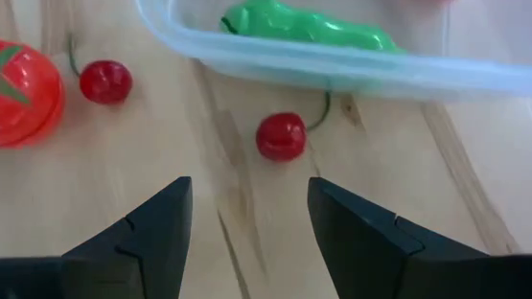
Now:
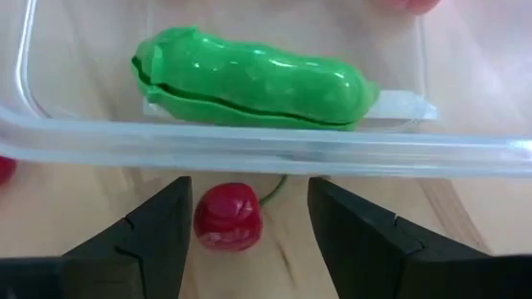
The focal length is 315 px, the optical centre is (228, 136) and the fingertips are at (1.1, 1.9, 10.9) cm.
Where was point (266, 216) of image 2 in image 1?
[308, 143]
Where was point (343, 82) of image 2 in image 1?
[378, 44]
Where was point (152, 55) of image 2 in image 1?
[241, 14]
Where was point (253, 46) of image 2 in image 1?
[313, 13]
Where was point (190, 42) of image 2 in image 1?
[267, 6]
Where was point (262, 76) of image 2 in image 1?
[318, 34]
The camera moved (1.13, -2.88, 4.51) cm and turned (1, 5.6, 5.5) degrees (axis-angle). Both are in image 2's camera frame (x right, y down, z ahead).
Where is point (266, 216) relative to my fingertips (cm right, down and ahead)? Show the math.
In image 1: (308, 143)
Lens distortion: small
With the camera's turn undone = (308, 143) rotated by (-1, -5.6, -5.5) degrees = (277, 142)
Shift in y = 142 - 216 = -74 px
Pixels from centre = 142 - 136 = 6 px
Depth = (focal length * move down - pixels from centre * move ahead) / shift = (315 * (-2.88) - 6 * 4.51) / (-74) = (-907.2 - 27.06) / (-74) = -934.26 / (-74) = 12.6 cm
Right of the camera = (x - centre x) * depth / focal length = (266 - 228) * 12.6 / 315 = 1.5 cm
Down from the camera = (y - centre y) * depth / focal length = (216 - 136) * 12.6 / 315 = 3.2 cm
From the fingertips = (right, down, depth) - fingertips = (1.5, 3.2, 12.6) - (1.1, 1.9, 10.9) = (0.4, 1.3, 1.7) cm
Between the fingers? no
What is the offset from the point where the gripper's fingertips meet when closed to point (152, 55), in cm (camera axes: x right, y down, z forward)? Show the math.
In image 1: (241, 14)
Lens distortion: small
With the camera's turn undone = (241, 14) rotated by (-1, -5.6, -5.5) degrees = (199, 21)
Shift in x = 199 - 152 = 47 px
Pixels from centre = 199 - 228 = -29 px
Depth = (focal length * move right - pixels from centre * move ahead) / shift = (315 * 1.13 - (-29) * 4.51) / 47 = (355.95 - (-130.79)) / 47 = 486.74 / 47 = 10.4 cm
Right of the camera = (x - centre x) * depth / focal length = (152 - 228) * 10.4 / 315 = -2.5 cm
Down from the camera = (y - centre y) * depth / focal length = (55 - 136) * 10.4 / 315 = -2.7 cm
From the fingertips = (right, down, depth) - fingertips = (-2.5, -2.7, 10.4) - (1.1, 1.9, 10.9) = (-3.6, -4.6, -0.5) cm
Between the fingers? no
